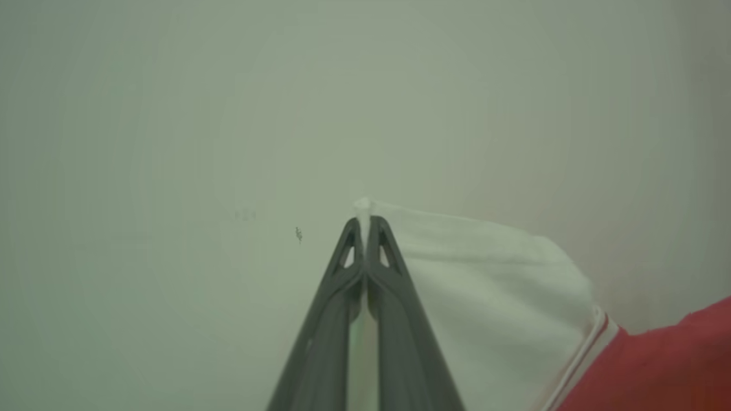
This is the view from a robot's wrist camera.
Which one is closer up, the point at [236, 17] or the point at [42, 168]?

The point at [42, 168].

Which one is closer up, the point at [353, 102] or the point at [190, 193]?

The point at [190, 193].

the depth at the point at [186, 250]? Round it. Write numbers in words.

Eighteen centimetres.

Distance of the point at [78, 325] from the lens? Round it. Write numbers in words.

Sixteen centimetres.

